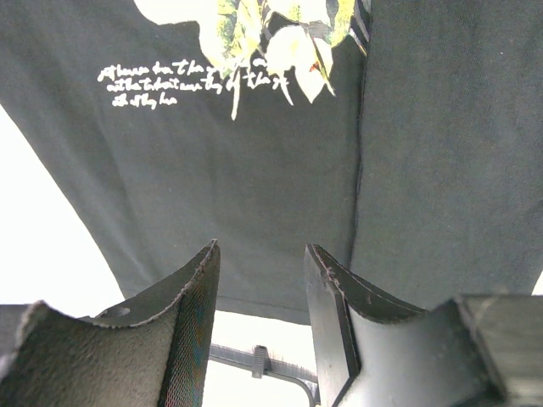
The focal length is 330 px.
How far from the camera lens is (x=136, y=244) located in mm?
311

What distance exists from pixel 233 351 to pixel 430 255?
0.893 ft

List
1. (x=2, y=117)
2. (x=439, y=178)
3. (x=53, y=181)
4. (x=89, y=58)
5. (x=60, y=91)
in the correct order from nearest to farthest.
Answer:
1. (x=439, y=178)
2. (x=89, y=58)
3. (x=60, y=91)
4. (x=2, y=117)
5. (x=53, y=181)

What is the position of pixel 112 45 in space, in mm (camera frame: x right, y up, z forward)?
(-91, 91, 188)

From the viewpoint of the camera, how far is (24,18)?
0.194 metres

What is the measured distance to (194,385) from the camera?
0.090m

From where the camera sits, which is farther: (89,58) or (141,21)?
(89,58)

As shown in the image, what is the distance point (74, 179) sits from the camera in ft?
0.907

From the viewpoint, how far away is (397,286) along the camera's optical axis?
0.237m

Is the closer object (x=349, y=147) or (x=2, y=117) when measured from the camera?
(x=349, y=147)

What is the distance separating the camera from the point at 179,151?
0.733ft

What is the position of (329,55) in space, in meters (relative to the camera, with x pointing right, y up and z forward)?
(0.027, 0.072, 0.158)

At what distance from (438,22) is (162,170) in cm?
18.7

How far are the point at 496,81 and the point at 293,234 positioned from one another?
149 mm

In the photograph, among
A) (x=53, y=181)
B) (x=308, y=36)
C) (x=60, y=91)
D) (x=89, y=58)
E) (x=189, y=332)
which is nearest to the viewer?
(x=189, y=332)

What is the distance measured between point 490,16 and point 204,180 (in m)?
0.179

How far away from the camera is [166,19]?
17.0 centimetres

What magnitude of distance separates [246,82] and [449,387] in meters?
0.169

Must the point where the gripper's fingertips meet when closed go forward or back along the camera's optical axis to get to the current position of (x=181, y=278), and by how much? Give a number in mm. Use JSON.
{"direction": "back", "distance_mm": 50}

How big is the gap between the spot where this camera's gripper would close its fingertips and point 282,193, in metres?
0.077

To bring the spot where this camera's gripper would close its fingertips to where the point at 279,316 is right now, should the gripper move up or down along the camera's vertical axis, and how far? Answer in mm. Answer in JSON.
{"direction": "down", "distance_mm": 88}

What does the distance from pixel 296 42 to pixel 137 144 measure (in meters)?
0.133

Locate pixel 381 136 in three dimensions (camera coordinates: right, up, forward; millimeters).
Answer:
(57, 36, 174)

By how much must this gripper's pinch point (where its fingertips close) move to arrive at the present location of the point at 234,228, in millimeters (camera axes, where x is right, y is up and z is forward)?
(-26, 0, 107)

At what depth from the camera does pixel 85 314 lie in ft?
1.506

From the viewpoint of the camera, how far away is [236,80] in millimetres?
180

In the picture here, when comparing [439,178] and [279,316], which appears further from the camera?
[279,316]
